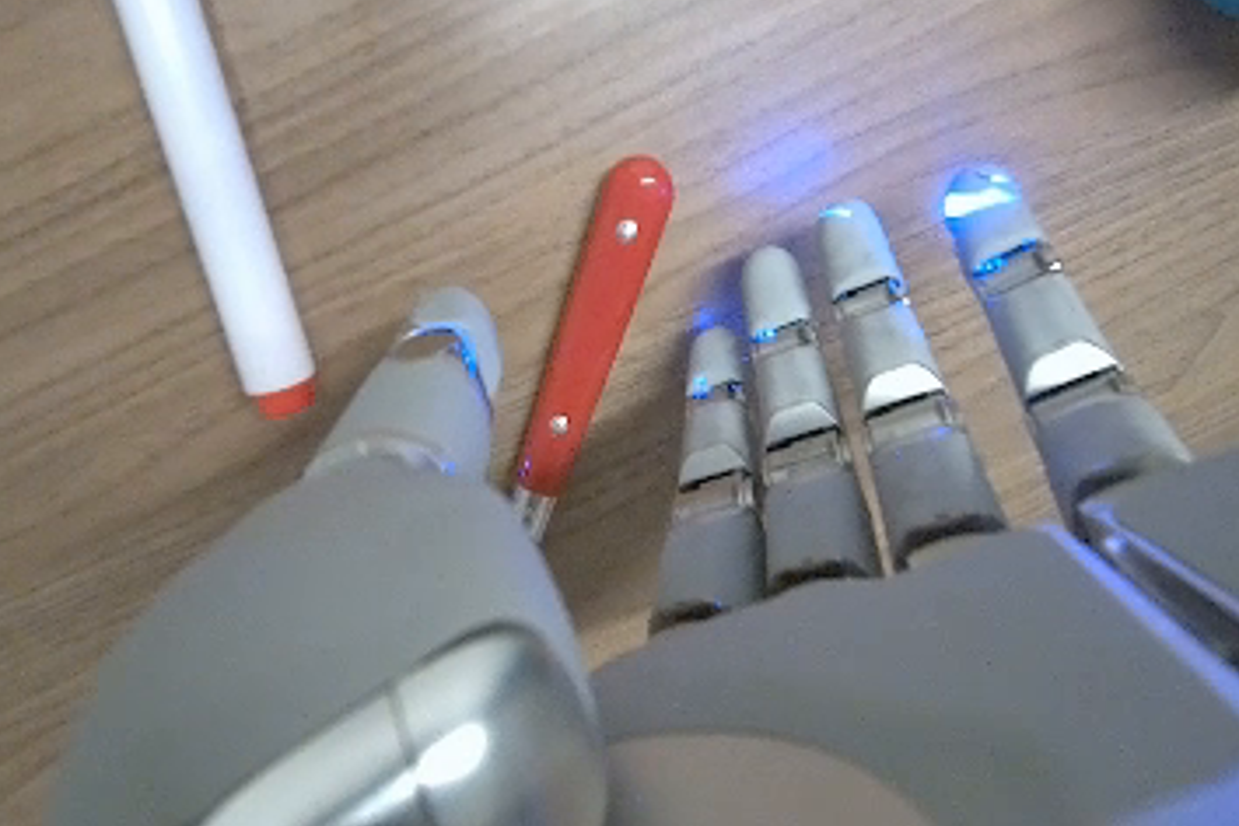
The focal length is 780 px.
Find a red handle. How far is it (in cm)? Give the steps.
Location: (638, 187)
Edge pixels: (538, 490), (649, 158)
Apparent span = sqrt((649 - 538)^2 + (490 - 158)^2) = 350 px
Real span ≈ 8.4 cm
Depth = focal length * real span / apparent span = 780 * 8.4 / 350 = 18.7 cm
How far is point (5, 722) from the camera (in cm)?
21.8
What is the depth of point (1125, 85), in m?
0.210
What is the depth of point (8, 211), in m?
0.180
